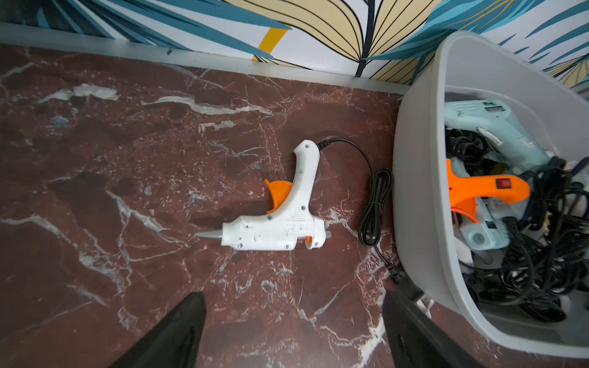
Q1. Which of these is closer to the viewer: the spot at pixel (373,346) or the spot at pixel (371,131)?
A1. spot at pixel (373,346)

Q2. What is the depth value of the spot at pixel (195,286) (centimeters)? Number only.
A2. 18.8

Q3. How much farther than the spot at pixel (364,257) is the spot at pixel (525,90) from the camera (centimeters)? Number only.
A3. 6.5

Q4. camera to the spot at pixel (386,271) distance pls
[centimeters] Number only.
A4. 25.6

Q5. In the actual world, the spot at pixel (371,131) is how far from the spot at pixel (195,286) (centimeters)? Number only.
A5. 27.5

Q6. What's the as-the-crow-flies distance from the spot at pixel (364,257) to the spot at pixel (373,346) (centimeters)? Number only.
A6. 8.9

Q7. From where this photo was taken, how far away is the spot at pixel (293,171) (centimeters)? Number only.
A7. 24.1

Q8. From the spot at pixel (386,271), how far is the spot at pixel (293,171) (centimeters)? Number only.
A8. 16.4

